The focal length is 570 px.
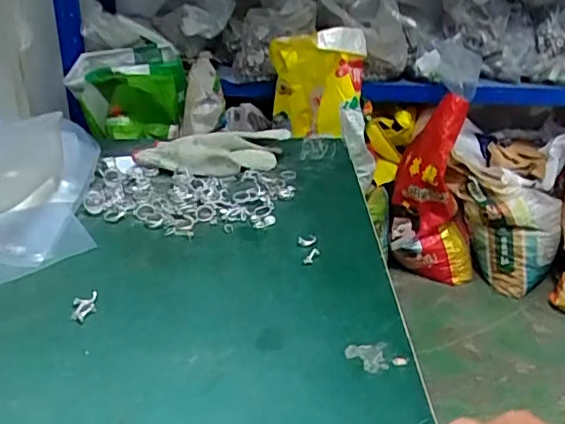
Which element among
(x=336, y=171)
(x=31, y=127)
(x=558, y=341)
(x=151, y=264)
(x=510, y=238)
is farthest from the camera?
(x=510, y=238)

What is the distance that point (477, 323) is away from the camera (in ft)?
5.47

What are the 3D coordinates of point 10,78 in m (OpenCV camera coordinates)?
(-0.356, -0.175, 0.743)

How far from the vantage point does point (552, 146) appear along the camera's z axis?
1978mm

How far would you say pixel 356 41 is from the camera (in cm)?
163.9

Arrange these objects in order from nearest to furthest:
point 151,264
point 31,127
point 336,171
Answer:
point 151,264 < point 31,127 < point 336,171

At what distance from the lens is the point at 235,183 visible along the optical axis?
0.71m

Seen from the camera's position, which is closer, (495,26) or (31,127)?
(31,127)

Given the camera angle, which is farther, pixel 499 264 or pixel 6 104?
pixel 499 264

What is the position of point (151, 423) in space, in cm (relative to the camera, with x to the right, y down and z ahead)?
(-8.8, 14.2, 38.1)

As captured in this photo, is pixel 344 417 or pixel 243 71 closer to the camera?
pixel 344 417

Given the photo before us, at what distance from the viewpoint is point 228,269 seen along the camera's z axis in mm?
546

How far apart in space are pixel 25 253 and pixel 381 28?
1422 millimetres

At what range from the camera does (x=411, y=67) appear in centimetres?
182.8

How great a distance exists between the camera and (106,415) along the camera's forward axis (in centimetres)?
38.6

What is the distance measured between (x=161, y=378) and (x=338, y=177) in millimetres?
386

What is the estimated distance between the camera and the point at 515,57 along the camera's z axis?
185.2cm

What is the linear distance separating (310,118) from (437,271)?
0.67 m

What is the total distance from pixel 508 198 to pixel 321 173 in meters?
1.22

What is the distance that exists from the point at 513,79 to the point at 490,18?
0.697 feet

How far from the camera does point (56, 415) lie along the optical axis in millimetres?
387

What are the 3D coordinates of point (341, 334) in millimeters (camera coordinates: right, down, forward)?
(48, 100, 461)

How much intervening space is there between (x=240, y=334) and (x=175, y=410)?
90mm
